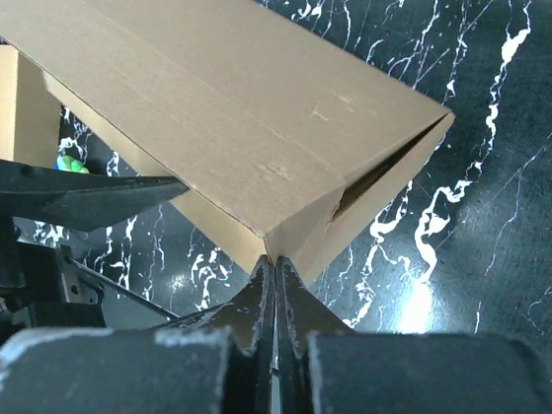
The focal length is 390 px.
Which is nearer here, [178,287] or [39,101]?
[178,287]

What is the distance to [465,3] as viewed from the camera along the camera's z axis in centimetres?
32.3

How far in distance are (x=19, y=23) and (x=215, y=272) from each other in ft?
1.002

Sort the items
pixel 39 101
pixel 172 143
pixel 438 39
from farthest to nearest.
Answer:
pixel 39 101
pixel 438 39
pixel 172 143

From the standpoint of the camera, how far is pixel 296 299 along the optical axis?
0.323ft

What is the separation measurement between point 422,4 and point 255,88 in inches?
9.18

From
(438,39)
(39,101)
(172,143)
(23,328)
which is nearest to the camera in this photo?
(172,143)

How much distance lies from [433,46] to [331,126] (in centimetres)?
21.5

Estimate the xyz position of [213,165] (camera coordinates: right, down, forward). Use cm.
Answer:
(-2.2, -1.5, 13.9)

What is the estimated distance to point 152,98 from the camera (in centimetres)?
16.0

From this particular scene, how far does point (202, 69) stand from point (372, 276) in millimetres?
254

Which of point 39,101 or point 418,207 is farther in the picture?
point 39,101

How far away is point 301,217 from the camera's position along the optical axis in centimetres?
13.7

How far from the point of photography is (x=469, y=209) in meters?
0.328

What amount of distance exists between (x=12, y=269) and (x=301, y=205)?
0.150 m

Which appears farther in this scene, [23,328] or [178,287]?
[178,287]

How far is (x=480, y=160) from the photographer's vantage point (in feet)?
1.060

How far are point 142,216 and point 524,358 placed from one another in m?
0.474

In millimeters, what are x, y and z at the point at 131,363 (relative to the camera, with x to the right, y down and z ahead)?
(-12, 13, 32)

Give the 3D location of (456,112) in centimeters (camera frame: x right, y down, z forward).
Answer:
(15.5, -8.1, 33.0)

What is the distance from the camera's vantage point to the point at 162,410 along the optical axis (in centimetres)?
3.0

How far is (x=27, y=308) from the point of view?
19.0 centimetres

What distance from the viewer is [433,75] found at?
1.099 ft
